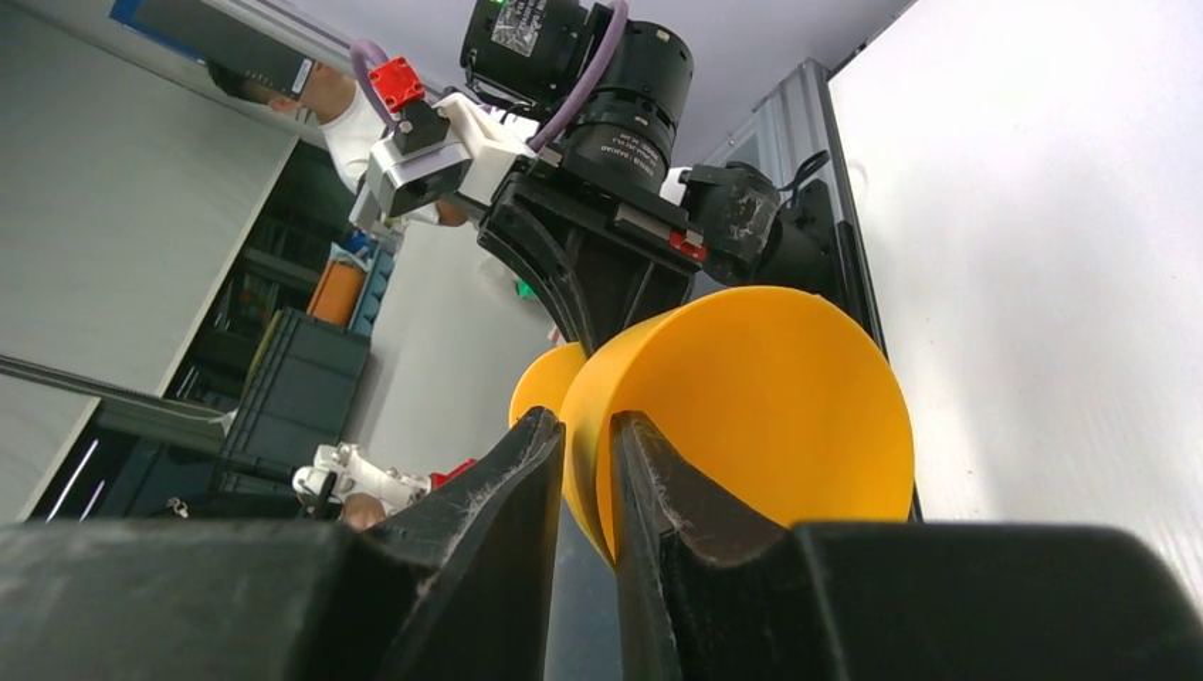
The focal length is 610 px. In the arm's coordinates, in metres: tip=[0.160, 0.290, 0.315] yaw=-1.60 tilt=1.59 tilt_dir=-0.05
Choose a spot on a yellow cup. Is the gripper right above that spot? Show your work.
Yellow cup: at (754, 372)
Going straight down, the gripper lands at: (1179, 628)
Gap right in the picture: about 0.026 m (as if seen from straight overhead; perspective puts the point's pixel left of the landing spot)
Gap up in the picture: about 0.010 m
Picture right, in the arm's axes = (cos(yaw), sin(yaw)) = (cos(-1.60), sin(-1.60)) = (-0.029, -1.000)
Picture up, in the arm's axes = (-sin(yaw), cos(yaw)) = (1.000, -0.029)
Move = gap right * picture right + gap up * picture up = 0.026 * (-0.029, -1.000) + 0.010 * (1.000, -0.029) = (0.009, -0.026) m
Goal = tip + move = (0.160, 0.290) + (0.009, -0.026) = (0.169, 0.264) m
Length of the move = sqrt(0.009^2 + (-0.026)^2) = 0.028 m
Lined up (within 0.02 m)? 0.028 >= 0.02, so no
